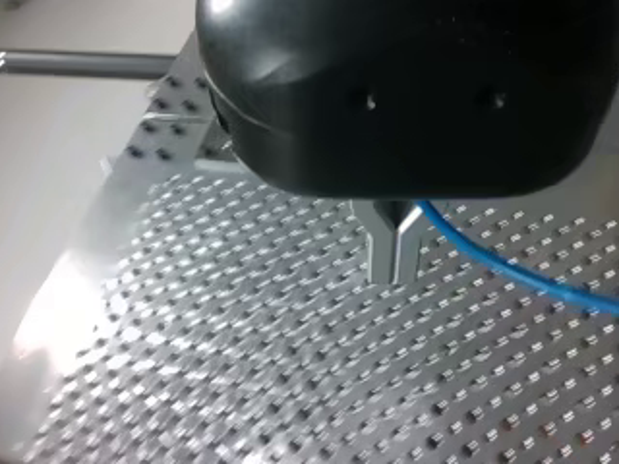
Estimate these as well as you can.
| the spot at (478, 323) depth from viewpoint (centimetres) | 36.8 |
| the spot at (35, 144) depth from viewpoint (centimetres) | 170.8 |
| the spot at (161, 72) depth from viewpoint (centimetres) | 65.7 |
